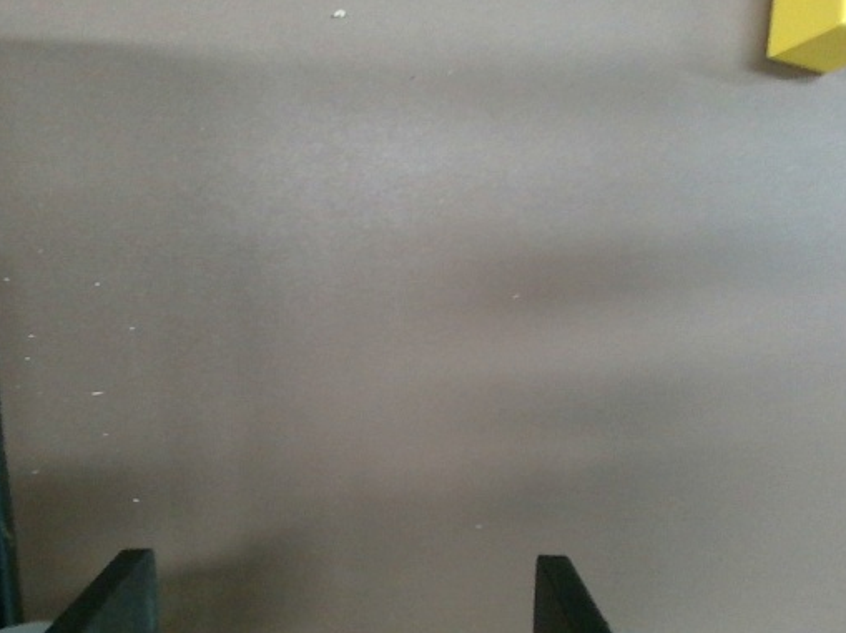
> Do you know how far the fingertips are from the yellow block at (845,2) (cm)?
40.8 centimeters
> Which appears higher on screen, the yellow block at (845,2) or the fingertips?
the yellow block at (845,2)
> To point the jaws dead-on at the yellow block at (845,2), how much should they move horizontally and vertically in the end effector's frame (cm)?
right: 26.0 centimeters / up: 23.5 centimeters
